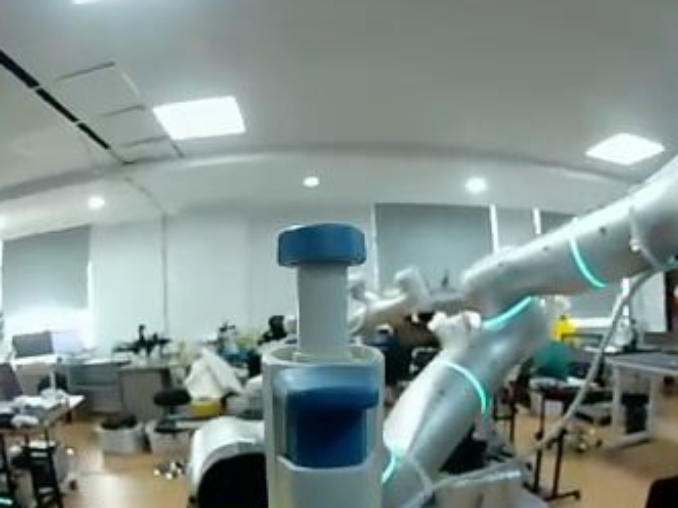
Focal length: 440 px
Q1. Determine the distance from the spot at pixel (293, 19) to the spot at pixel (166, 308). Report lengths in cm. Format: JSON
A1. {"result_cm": 398}

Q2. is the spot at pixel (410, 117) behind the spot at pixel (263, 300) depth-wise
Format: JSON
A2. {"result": false}

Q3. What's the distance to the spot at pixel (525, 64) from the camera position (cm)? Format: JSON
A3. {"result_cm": 243}

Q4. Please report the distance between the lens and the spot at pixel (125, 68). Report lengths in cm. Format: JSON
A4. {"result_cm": 221}

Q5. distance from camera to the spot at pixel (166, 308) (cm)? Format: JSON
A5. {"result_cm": 501}

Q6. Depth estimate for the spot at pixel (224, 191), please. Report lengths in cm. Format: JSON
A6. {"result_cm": 462}

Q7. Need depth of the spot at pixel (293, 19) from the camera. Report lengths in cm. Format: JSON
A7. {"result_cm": 205}

